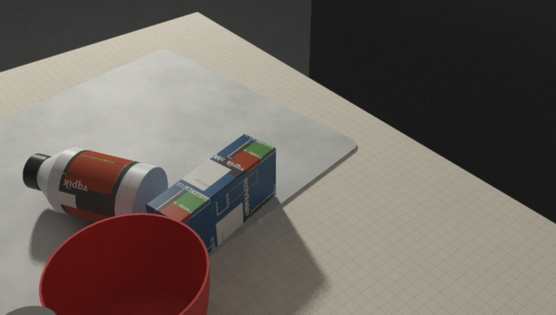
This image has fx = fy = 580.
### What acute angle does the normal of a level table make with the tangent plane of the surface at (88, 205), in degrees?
approximately 12 deg

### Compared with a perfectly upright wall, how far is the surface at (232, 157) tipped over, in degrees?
approximately 90 deg

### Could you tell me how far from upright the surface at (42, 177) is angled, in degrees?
approximately 29 deg

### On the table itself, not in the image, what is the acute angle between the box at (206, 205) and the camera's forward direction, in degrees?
approximately 37 deg

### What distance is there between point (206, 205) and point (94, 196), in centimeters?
approximately 9.0 cm

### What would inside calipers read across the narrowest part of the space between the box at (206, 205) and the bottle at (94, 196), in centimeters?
approximately 1.5 cm

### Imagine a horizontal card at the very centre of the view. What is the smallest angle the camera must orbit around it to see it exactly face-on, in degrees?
approximately 52 deg

